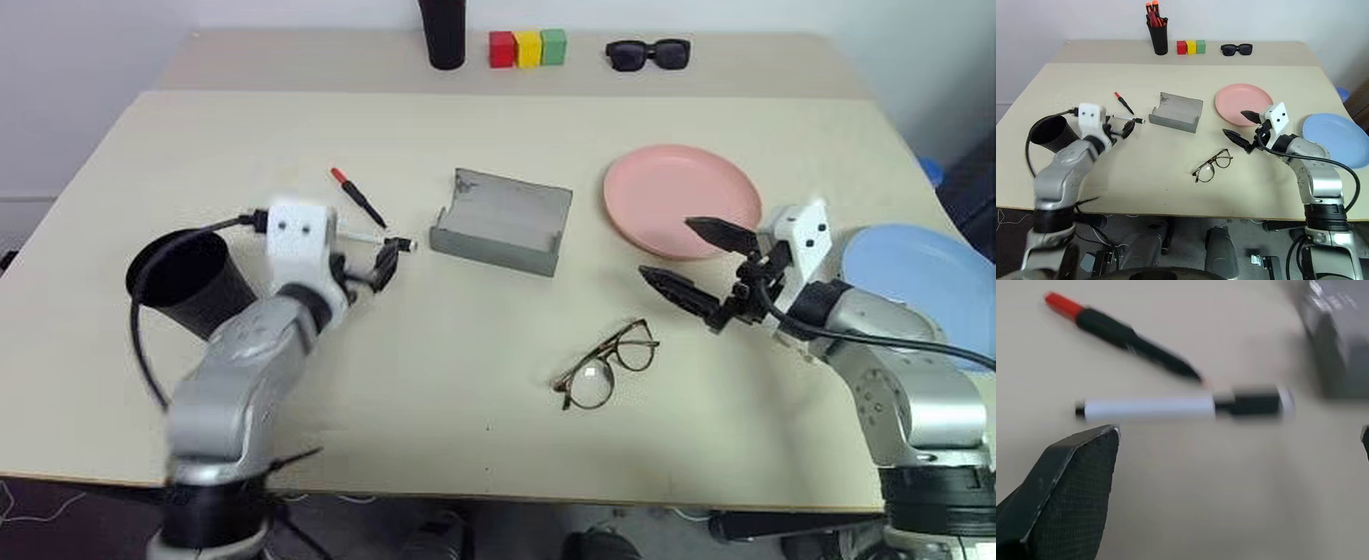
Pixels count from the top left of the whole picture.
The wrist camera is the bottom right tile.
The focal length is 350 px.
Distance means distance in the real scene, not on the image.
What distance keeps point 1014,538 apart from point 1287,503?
102 mm

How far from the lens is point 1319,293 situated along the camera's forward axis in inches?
7.91

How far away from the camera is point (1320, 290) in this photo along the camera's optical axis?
0.202m

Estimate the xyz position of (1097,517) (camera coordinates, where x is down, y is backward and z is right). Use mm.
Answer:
(23, -86, -20)

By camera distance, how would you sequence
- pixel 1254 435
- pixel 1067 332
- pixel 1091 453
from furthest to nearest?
1. pixel 1067 332
2. pixel 1254 435
3. pixel 1091 453

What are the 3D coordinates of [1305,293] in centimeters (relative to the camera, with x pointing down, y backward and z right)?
(-8.0, -21.3, 7.8)

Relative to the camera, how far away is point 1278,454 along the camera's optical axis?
0.157m

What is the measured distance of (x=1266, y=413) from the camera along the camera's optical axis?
166 mm

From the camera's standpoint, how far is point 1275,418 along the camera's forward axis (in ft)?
0.560

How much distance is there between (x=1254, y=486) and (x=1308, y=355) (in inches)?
3.65

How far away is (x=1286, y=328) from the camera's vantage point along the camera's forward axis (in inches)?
8.34

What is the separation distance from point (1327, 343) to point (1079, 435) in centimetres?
13.6

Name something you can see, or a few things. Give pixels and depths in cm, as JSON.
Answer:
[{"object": "white marker", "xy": [1183, 406], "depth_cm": 17.8}]

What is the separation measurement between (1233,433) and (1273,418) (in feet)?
0.072

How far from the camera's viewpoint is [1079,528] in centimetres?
7.4

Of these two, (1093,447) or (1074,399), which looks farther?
(1074,399)

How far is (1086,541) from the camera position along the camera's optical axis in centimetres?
7.8
